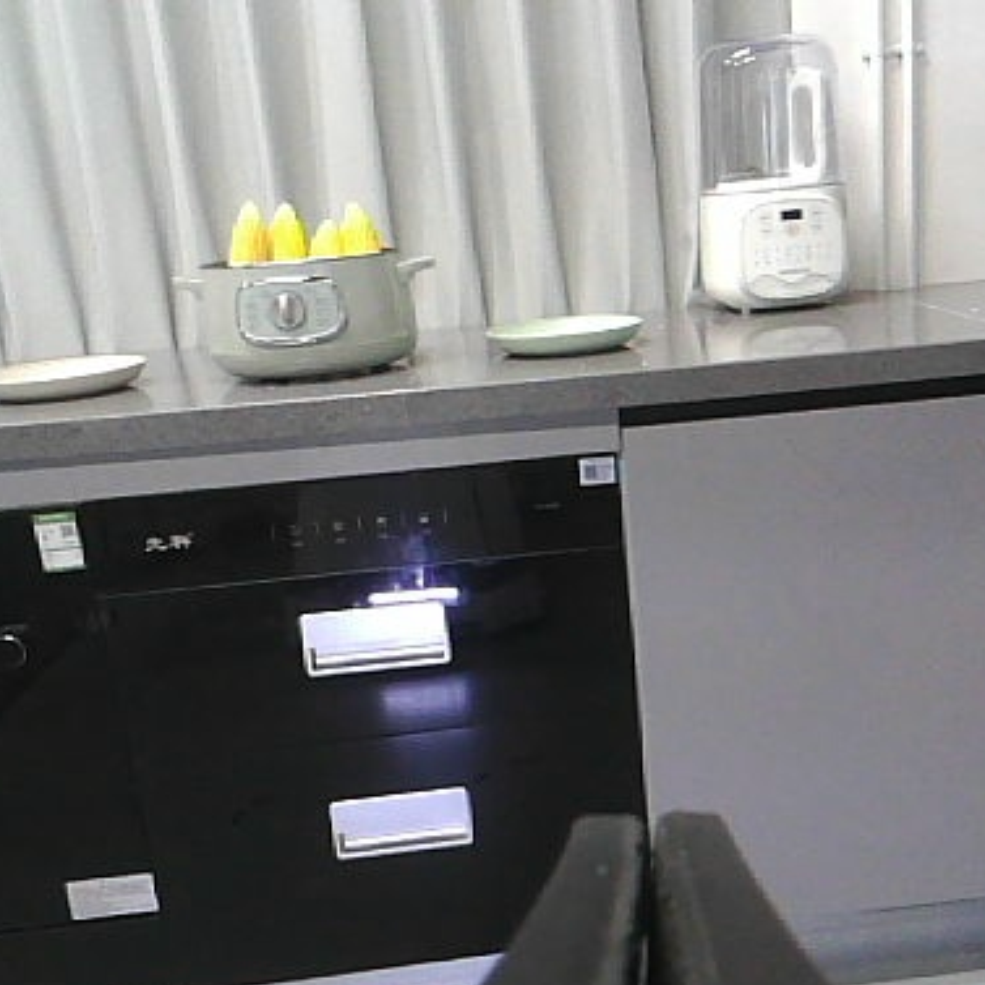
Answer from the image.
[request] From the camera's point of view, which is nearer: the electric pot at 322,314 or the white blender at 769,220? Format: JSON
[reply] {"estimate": "electric pot"}
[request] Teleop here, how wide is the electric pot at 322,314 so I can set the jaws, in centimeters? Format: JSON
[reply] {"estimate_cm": 12.8}
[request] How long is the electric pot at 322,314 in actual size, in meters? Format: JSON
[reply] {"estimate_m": 0.236}
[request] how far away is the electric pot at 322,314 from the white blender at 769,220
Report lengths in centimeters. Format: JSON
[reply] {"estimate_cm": 66.6}
